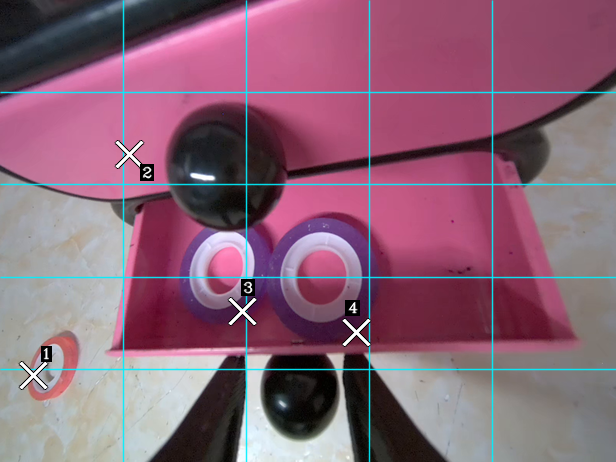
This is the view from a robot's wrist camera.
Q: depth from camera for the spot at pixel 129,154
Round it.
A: 3 inches.
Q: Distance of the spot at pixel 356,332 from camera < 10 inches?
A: Yes.
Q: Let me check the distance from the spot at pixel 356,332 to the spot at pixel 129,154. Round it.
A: 4 inches.
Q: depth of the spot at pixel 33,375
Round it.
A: 10 inches.
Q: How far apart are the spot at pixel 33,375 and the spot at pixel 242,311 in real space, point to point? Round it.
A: 12 inches.
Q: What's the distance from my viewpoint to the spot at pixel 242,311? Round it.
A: 5 inches.
